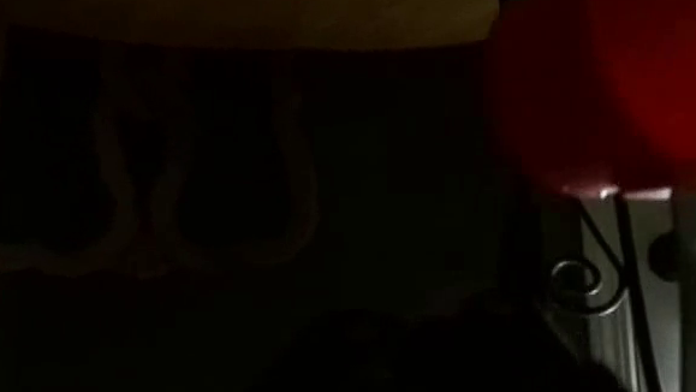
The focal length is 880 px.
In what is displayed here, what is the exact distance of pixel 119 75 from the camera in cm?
129.7

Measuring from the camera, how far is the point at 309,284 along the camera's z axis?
1260 millimetres

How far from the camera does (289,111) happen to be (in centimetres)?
128.4

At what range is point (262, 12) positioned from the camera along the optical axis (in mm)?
802

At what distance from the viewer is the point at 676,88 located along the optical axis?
0.161 m

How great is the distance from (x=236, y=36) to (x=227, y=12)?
0.191 ft

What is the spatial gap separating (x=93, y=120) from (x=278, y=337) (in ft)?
1.277

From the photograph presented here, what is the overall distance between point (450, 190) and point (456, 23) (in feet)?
1.497

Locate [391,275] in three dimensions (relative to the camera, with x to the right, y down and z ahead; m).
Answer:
(0.062, 0.111, 1.241)

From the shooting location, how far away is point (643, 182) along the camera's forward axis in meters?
0.165

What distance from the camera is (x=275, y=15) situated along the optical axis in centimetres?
80.6

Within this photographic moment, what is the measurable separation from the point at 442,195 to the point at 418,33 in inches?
17.05

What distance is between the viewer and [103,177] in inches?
50.33

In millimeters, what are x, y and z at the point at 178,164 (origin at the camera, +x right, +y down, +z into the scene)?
(-228, -45, 1287)

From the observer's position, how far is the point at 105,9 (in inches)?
31.97

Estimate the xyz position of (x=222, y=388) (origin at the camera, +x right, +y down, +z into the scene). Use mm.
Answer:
(-164, 263, 1266)
